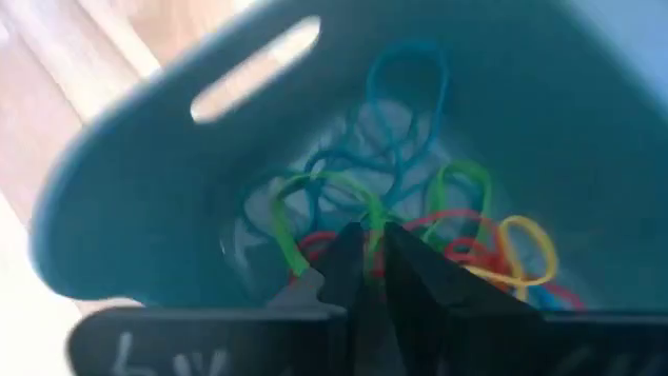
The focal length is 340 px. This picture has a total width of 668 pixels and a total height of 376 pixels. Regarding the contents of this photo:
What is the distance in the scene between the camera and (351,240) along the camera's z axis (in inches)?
3.55

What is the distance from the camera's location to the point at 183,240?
117mm

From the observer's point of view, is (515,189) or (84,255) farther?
(515,189)

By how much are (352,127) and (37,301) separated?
0.514 ft

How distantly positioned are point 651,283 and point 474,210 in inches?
2.59

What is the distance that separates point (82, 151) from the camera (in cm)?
7.9

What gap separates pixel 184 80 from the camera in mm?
89

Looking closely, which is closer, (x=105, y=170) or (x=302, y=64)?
(x=105, y=170)

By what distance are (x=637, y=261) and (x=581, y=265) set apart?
20 mm

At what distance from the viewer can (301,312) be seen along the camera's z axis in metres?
0.04

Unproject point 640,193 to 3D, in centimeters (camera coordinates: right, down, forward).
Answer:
(9.6, 0.2, 10.6)

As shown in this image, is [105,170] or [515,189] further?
[515,189]

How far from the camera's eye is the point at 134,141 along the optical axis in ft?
0.29

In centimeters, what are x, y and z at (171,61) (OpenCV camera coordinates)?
(-7.8, -6.0, 16.2)

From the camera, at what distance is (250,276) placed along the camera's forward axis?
0.14 meters

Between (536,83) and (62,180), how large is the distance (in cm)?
13.5

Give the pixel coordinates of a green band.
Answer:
[313, 210]

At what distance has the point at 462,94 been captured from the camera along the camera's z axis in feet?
0.43
